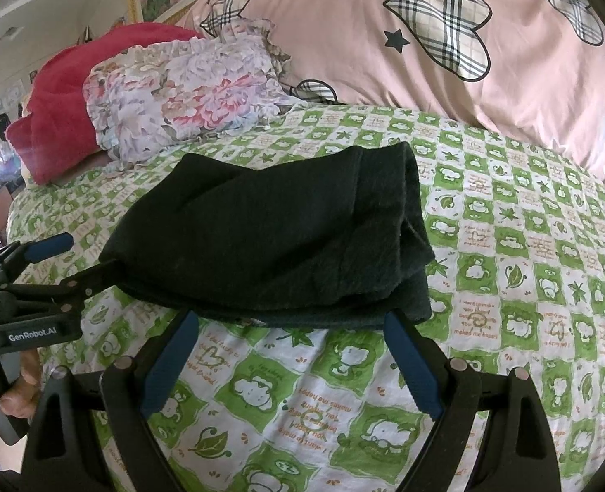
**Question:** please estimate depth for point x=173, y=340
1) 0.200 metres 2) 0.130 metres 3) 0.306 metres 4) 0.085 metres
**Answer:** 4)

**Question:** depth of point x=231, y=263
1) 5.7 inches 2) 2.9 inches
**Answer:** 1)

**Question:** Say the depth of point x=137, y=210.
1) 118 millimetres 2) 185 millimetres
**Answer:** 2)

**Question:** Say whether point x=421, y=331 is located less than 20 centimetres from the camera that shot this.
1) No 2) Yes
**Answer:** 2)

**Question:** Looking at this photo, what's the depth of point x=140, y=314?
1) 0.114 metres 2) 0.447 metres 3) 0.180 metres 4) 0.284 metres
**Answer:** 3)

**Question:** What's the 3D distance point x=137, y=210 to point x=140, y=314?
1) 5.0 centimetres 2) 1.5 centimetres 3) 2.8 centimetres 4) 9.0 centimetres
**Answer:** 4)

